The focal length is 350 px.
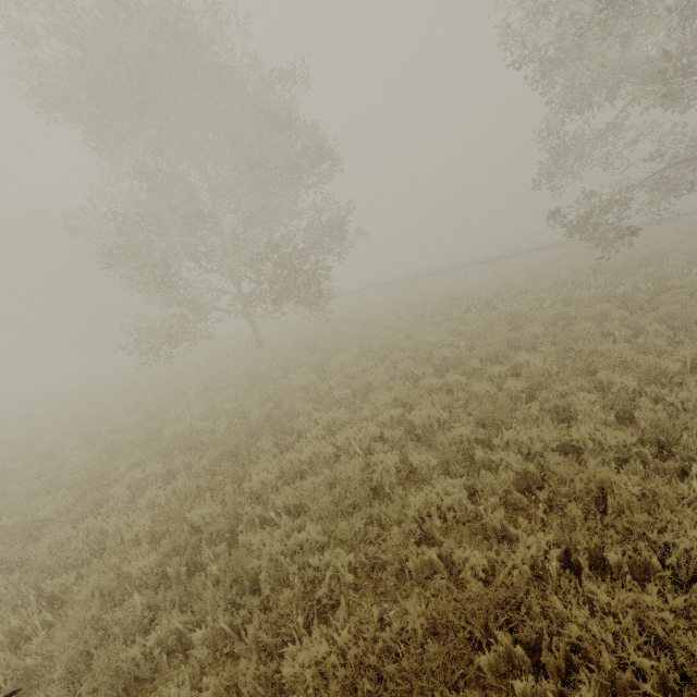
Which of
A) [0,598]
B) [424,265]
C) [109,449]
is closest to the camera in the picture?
[0,598]

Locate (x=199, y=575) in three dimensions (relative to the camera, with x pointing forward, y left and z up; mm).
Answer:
(5176, 2208, -3372)

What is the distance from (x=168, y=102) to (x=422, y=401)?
18.1m

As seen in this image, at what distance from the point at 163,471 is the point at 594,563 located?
7.98 m

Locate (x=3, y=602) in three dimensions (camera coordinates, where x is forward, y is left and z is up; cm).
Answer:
(534, 529, -390)

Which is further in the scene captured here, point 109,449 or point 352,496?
point 109,449

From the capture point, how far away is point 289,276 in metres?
15.5

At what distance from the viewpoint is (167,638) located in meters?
4.15

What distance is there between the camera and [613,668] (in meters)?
2.71

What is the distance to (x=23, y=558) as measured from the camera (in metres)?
5.91

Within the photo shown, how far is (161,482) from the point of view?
793 cm

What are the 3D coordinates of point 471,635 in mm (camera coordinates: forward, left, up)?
(3309, -1163, -2724)

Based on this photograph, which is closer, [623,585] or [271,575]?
[623,585]

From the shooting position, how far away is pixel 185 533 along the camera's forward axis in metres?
5.37

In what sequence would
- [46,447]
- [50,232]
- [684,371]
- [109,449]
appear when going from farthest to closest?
[50,232]
[46,447]
[109,449]
[684,371]

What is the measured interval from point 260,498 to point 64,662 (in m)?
2.98

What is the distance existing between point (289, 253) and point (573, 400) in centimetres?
1348

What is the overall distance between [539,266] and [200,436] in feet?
73.9

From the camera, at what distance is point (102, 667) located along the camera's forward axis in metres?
3.53

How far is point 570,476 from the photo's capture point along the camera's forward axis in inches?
176

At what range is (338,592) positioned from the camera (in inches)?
163

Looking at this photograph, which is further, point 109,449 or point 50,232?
point 50,232

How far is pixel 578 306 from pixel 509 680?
12031 mm
